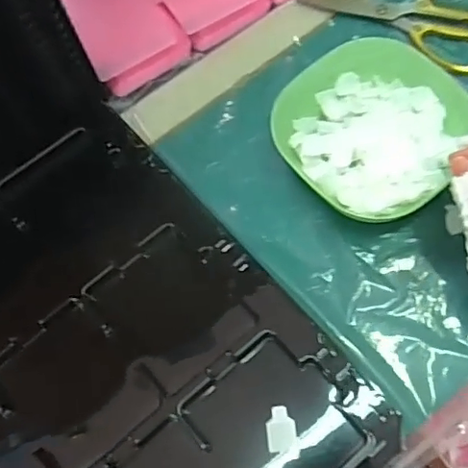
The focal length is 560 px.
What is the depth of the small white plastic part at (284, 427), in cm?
36.0
